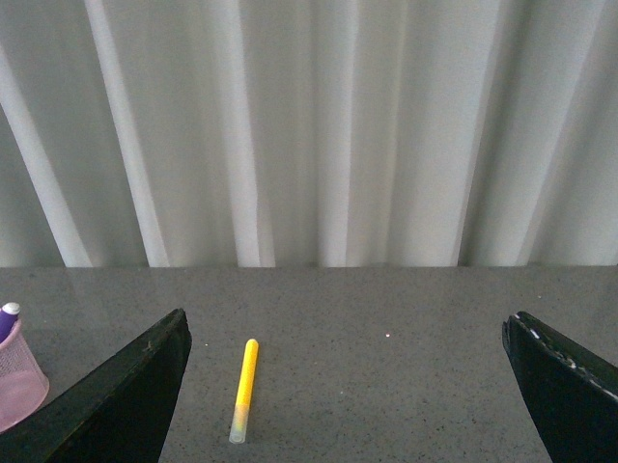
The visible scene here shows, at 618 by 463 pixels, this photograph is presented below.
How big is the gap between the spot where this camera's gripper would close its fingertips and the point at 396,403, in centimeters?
36.2

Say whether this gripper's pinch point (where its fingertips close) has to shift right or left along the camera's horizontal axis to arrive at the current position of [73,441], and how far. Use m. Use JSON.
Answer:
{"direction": "left", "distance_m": 0.045}

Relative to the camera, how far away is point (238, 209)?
61.2 centimetres

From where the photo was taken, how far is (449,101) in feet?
1.70

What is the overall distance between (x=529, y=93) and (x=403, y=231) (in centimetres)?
27.3

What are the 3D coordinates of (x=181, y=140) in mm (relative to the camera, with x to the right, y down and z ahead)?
(-194, -145, 580)

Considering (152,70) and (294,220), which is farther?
(294,220)

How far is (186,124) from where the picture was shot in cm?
57.5

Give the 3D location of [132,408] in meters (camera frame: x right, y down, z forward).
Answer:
(-0.035, 0.034, 0.075)

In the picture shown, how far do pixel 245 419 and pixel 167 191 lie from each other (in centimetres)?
36.5

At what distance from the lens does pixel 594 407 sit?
0.231ft

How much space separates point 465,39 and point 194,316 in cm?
51.4

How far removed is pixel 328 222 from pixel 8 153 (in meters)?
0.52

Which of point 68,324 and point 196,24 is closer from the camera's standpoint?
point 196,24

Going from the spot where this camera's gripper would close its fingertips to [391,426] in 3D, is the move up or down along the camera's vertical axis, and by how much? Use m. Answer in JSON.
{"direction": "down", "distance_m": 0.173}

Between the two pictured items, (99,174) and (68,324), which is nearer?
(68,324)

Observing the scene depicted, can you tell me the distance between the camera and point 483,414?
40.0 cm

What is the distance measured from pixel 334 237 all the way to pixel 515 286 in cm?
29.1

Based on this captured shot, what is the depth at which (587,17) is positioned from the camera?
1.487ft

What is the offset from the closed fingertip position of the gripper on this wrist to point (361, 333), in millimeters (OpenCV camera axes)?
(61, 107, 410)

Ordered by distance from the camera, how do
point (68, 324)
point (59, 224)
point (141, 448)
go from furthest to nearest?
point (59, 224) → point (68, 324) → point (141, 448)

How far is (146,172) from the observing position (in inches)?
22.19

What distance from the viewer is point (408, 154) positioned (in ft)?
1.93

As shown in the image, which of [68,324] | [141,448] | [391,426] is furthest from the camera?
[68,324]

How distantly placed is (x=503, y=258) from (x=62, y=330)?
688 millimetres

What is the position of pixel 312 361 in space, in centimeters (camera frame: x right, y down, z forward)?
(0.4, 15.3, 46.9)

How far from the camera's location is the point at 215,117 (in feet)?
1.84
